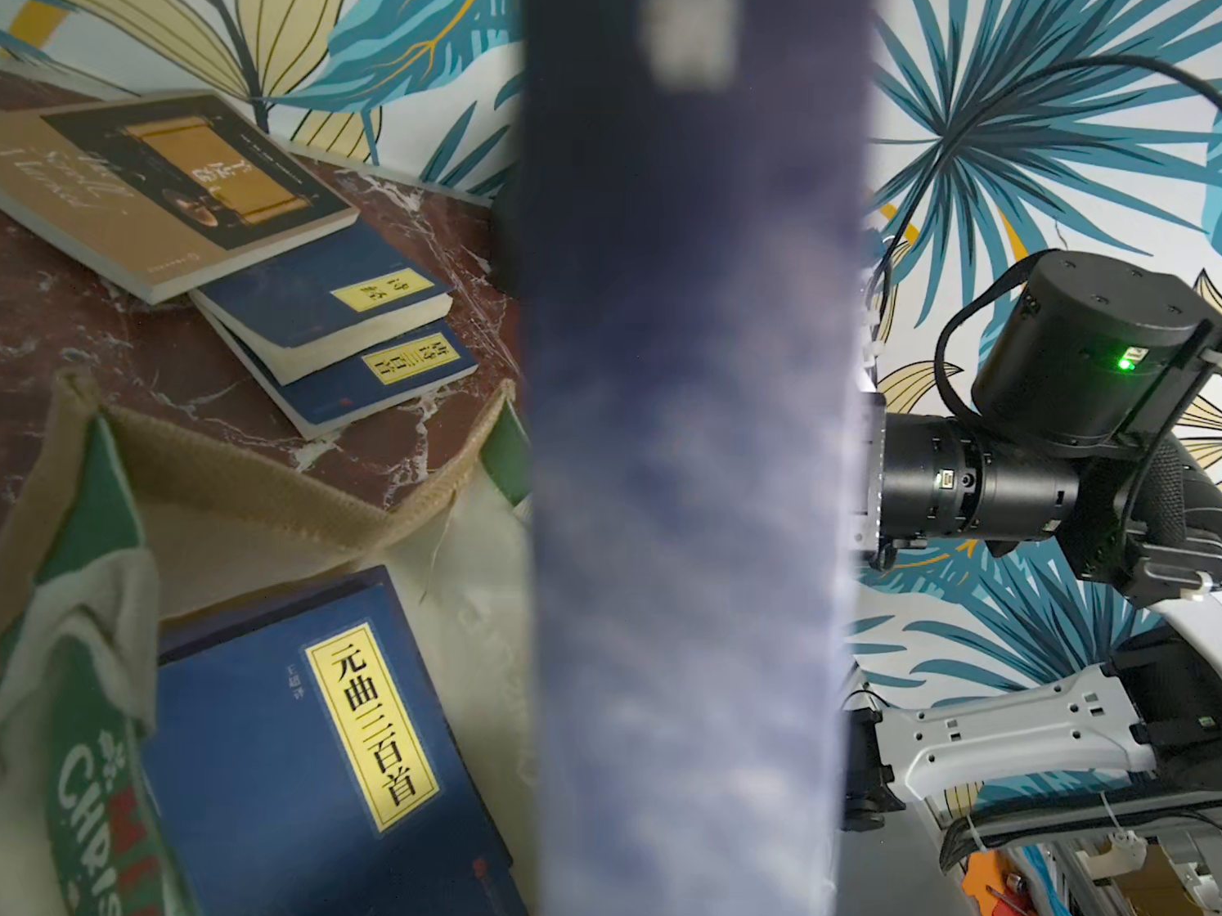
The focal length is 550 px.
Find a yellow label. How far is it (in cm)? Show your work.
Pixel: (358, 689)
Endpoints: (335, 636), (410, 812)
Size in pixels = √((410 - 335)² + (812 - 636)²) = 191 px
True size ≈ 9.1 cm
Distance = focal length × true size / size in pixels = 550 × 9.1 / 191 = 26.2 cm
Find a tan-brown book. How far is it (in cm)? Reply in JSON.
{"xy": [150, 185], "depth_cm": 39.9}
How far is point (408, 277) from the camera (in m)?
0.518
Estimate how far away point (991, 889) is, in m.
0.776
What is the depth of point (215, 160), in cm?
44.6
